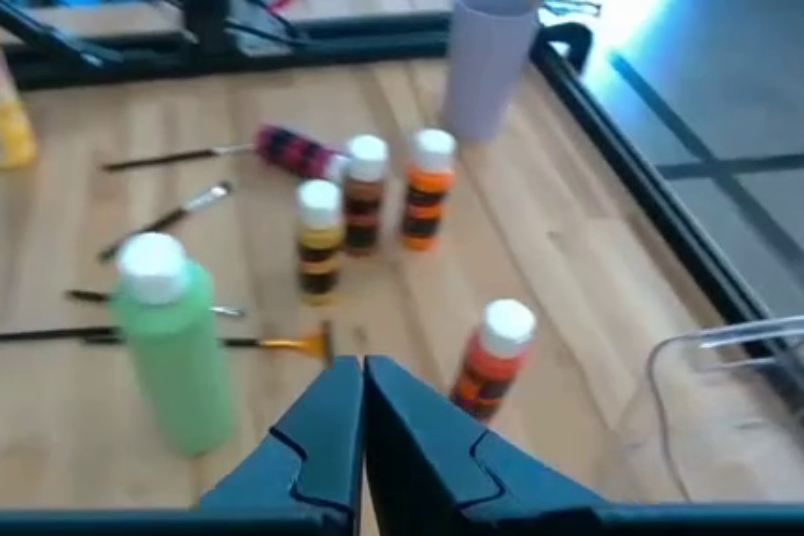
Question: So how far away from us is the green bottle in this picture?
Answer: About 284 mm

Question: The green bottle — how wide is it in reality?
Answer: About 43 mm

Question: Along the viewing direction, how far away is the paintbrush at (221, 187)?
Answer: About 549 mm

